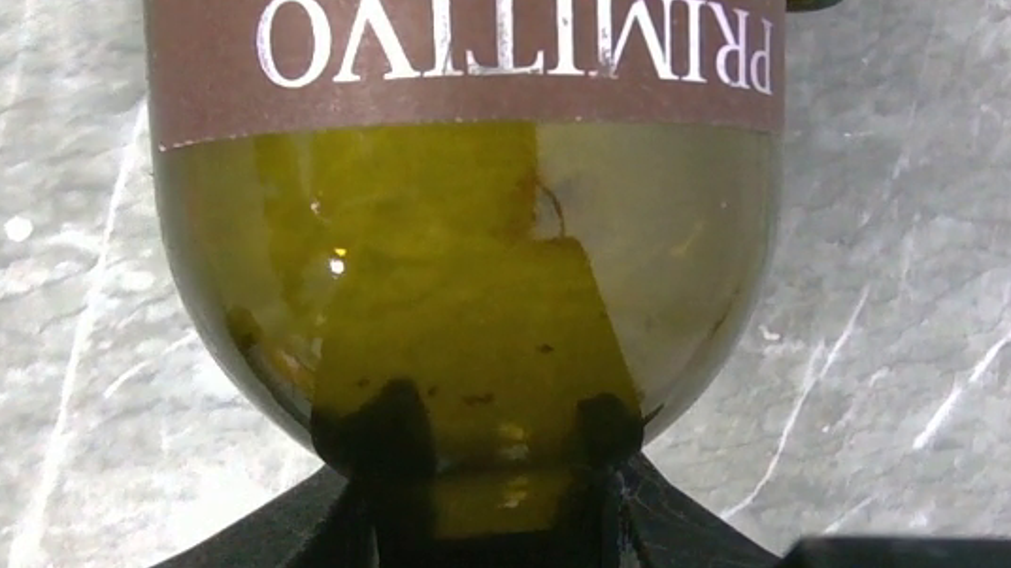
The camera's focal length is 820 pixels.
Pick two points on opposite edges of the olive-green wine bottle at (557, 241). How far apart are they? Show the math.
Physical size ≈ 7.2 cm
Edge pixels: (165, 241), (770, 241)
Size in pixels = 770 − 165 = 605 px
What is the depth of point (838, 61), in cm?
25.5
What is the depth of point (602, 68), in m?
0.08
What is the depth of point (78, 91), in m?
0.25
